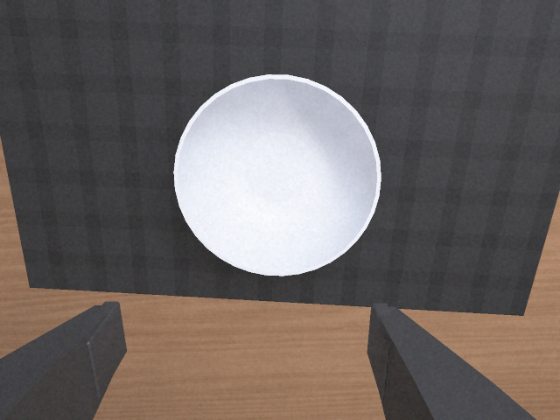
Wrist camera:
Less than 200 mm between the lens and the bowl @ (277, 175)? no
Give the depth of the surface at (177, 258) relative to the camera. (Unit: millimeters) It's 399 mm away.
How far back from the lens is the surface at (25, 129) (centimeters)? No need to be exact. Maybe 36 cm.
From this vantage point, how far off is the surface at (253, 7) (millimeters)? Maybe 321 mm.
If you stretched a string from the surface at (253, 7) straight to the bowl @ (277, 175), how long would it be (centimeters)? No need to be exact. Roughly 14 cm in a straight line.
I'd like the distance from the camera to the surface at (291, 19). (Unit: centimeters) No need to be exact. It's roughly 32 cm from the lens.
